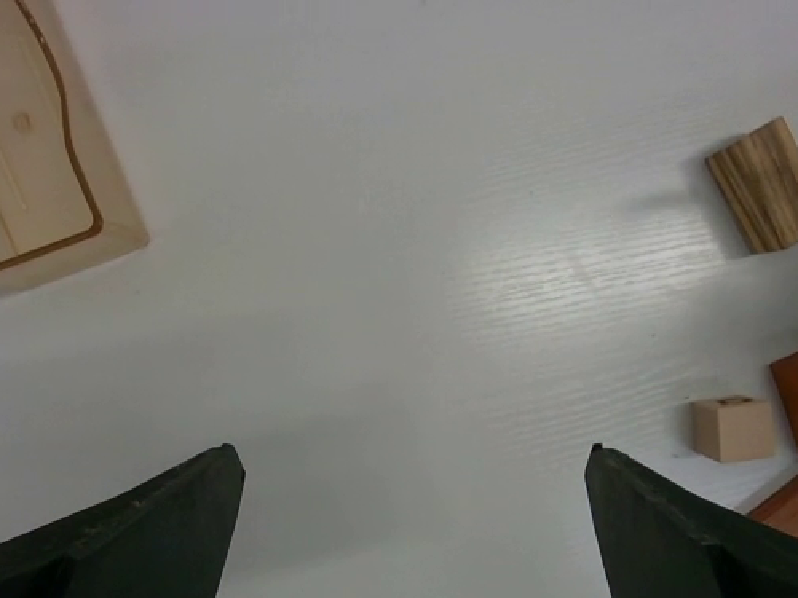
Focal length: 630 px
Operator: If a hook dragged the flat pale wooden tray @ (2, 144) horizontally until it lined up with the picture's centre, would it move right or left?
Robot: right
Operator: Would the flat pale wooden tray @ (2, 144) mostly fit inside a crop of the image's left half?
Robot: yes
